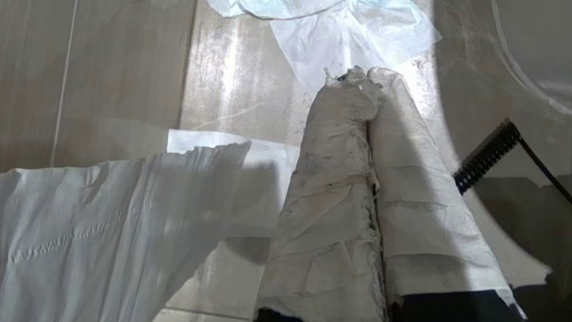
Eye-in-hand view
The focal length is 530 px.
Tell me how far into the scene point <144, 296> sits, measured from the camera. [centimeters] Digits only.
25.9

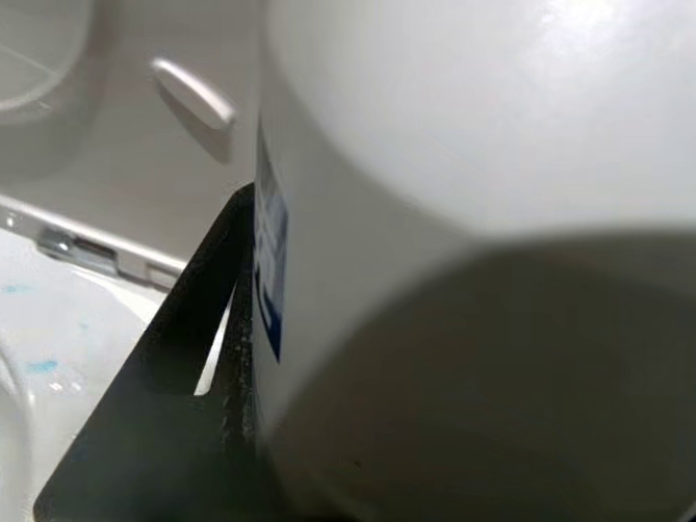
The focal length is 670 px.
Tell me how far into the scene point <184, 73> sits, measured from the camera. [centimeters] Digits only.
31.5

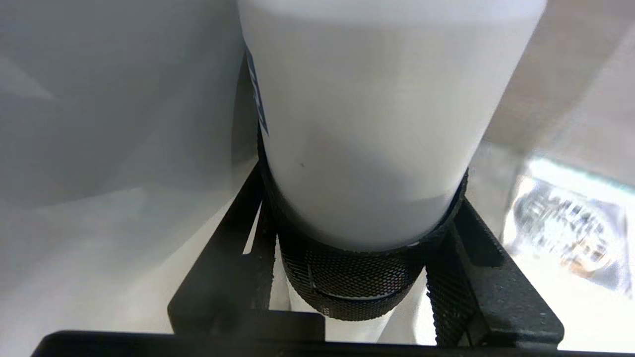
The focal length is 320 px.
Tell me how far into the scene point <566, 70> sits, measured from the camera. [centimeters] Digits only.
30.0

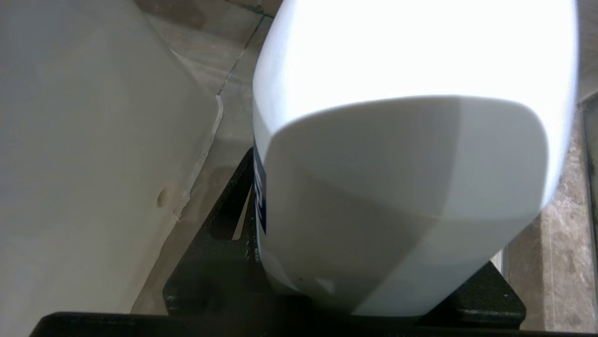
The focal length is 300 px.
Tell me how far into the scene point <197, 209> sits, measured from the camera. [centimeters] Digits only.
29.9

